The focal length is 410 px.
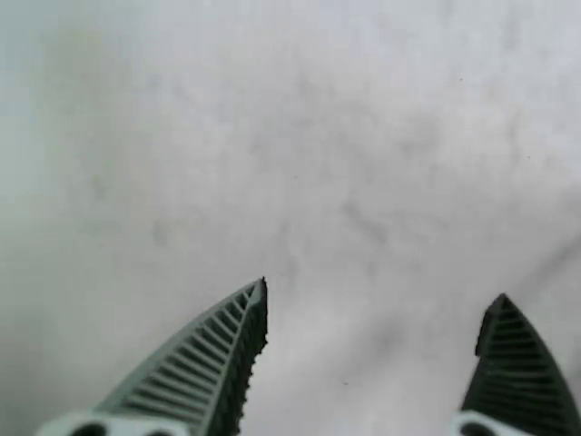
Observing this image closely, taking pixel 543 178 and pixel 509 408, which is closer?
pixel 509 408

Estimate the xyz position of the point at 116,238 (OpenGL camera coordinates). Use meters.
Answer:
(-0.070, -0.008, -0.165)

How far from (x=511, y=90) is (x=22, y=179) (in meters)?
0.195

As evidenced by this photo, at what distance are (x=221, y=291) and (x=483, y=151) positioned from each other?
0.110 m

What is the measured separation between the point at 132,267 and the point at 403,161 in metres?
0.113

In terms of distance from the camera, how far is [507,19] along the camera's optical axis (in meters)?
0.150

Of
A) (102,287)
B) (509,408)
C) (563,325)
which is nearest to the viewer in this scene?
(509,408)

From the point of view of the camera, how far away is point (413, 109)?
153mm

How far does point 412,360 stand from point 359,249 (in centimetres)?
4.4

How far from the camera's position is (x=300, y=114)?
0.158m

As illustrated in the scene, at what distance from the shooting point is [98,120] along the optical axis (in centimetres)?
16.8

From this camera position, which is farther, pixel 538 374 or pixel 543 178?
pixel 543 178

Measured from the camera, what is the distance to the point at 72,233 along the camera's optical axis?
16.7 cm

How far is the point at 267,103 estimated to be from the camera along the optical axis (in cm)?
16.0

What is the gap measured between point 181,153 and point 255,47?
51mm

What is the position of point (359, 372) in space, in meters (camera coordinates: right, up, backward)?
(0.025, -0.057, -0.151)

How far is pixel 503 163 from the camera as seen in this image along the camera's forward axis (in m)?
0.148

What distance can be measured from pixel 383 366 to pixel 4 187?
0.169 meters

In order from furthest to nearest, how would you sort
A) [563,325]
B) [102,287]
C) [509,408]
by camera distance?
[102,287] > [563,325] > [509,408]

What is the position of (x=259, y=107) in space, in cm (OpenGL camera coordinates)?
(-1.3, 4.3, -16.0)

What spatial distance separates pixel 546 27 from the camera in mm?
148

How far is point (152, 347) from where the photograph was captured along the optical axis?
0.161 metres

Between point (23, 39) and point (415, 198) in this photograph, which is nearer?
point (415, 198)
